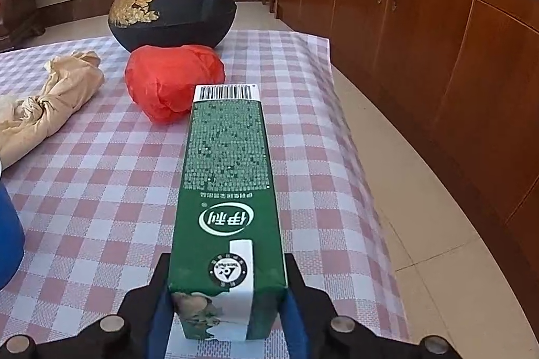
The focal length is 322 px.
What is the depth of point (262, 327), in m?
0.113
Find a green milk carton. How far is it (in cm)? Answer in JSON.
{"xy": [226, 185], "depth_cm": 12.1}
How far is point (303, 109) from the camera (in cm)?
25.7
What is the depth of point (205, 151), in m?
0.135
